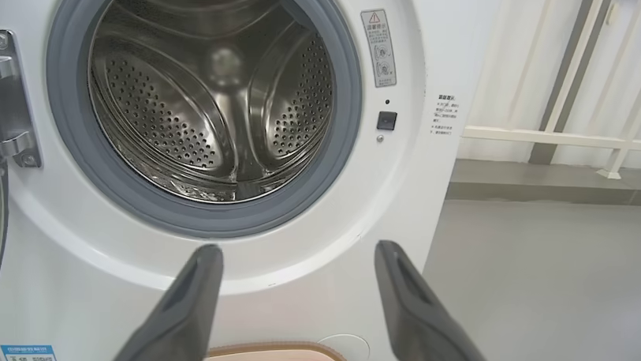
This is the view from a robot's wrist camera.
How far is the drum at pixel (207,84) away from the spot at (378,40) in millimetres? 437
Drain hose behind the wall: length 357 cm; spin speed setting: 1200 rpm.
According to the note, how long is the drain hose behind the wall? 357 cm
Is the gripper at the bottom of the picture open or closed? It is open.
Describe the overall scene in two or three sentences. A white front-loading machine with a shiny perforated metal drum is seen from the front, its round opening uncovered. Two dark gripper fingers reach in from the bottom of the view, with a peach-coloured rounded item partly visible between them. To the right are a pale floor, a low ledge and a white railing.
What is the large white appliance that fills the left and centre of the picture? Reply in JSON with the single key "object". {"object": "front-loading washing machine"}
